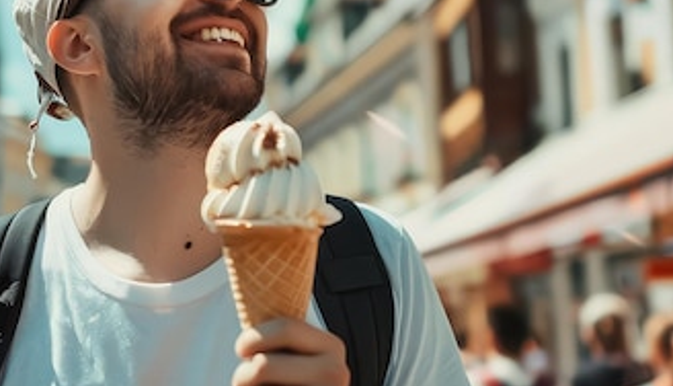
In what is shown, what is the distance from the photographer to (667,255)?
1257 centimetres

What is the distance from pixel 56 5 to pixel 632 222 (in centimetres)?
615

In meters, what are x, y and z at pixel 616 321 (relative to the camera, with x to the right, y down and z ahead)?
(1.54, 0.71, 6.35)

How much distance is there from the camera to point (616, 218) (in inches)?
299

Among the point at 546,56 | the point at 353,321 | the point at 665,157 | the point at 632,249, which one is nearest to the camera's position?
the point at 353,321

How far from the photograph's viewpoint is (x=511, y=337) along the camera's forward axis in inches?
245

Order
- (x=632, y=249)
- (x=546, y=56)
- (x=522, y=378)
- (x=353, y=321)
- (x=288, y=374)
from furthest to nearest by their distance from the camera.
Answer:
(x=546, y=56), (x=632, y=249), (x=522, y=378), (x=353, y=321), (x=288, y=374)

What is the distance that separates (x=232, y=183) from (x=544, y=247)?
7.45m

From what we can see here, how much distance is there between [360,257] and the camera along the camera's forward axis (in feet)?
5.29

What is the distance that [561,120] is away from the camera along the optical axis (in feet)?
54.8

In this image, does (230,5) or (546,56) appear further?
(546,56)

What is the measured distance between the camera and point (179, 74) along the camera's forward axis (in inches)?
63.1

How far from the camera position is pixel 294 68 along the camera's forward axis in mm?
41191

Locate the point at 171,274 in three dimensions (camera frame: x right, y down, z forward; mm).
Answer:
(-250, 123, 1659)

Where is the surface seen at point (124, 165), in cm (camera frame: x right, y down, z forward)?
(-34, -4, 173)

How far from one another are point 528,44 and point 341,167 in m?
14.3

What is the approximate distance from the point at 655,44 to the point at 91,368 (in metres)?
12.6

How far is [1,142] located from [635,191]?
49325mm

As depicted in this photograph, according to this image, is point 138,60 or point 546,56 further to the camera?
point 546,56

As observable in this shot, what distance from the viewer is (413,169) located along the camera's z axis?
24.9 meters

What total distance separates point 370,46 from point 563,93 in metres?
10.6

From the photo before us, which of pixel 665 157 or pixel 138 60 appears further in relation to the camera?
pixel 665 157

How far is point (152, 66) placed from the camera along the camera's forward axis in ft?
5.32
